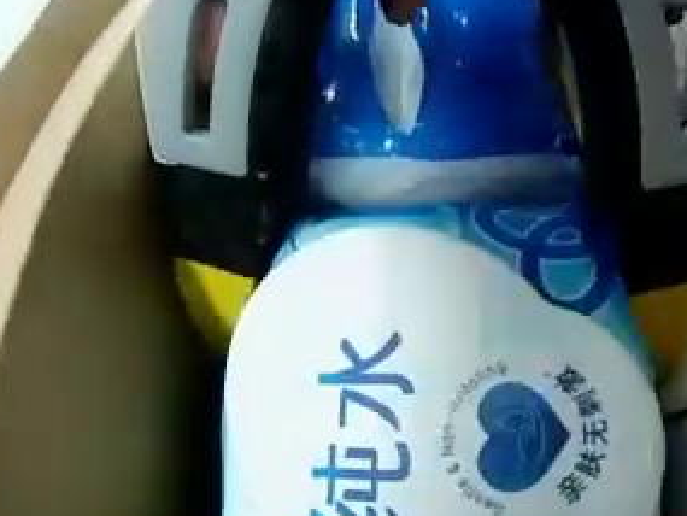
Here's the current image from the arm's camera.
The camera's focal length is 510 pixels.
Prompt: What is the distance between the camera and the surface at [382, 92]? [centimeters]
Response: 12.1 cm

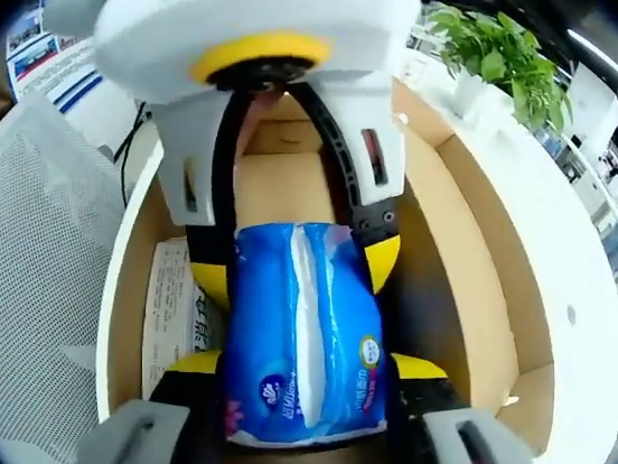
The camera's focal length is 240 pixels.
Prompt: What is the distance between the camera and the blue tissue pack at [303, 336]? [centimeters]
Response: 9.1 cm

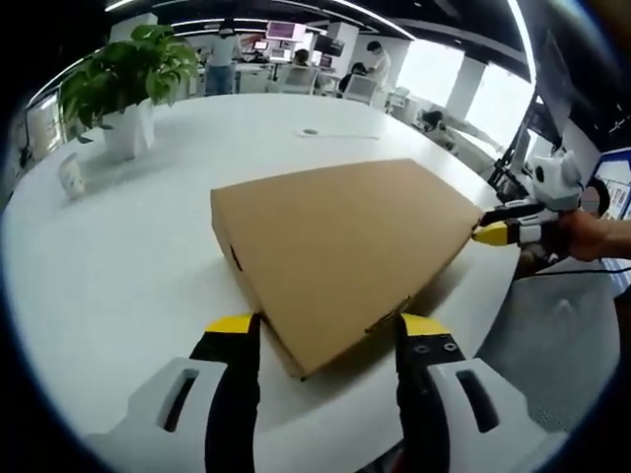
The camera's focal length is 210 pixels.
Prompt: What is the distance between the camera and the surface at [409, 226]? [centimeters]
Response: 17.8 cm

